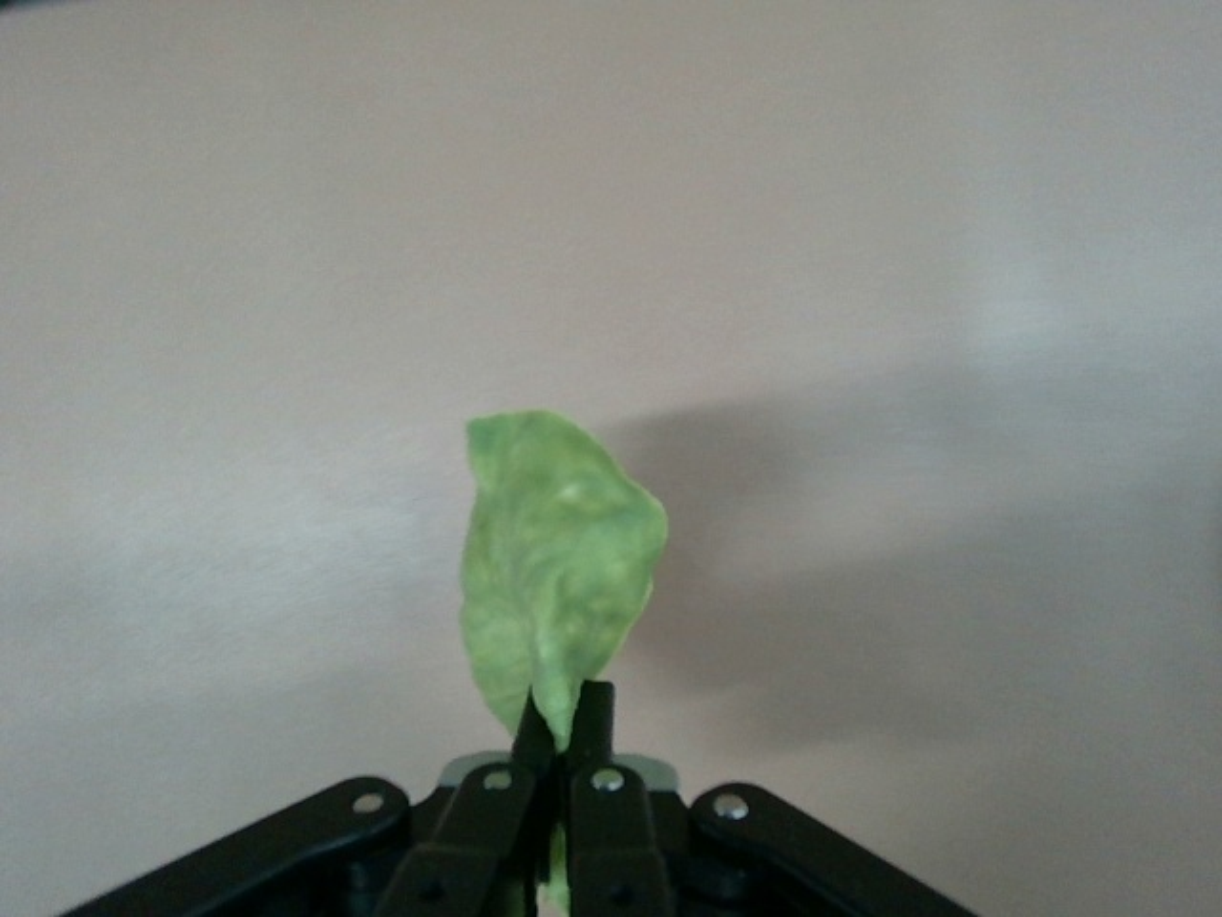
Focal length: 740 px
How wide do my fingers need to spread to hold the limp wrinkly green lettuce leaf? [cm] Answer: 4.1
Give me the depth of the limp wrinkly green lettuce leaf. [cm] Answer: 14.4
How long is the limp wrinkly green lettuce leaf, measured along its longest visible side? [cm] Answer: 6.4
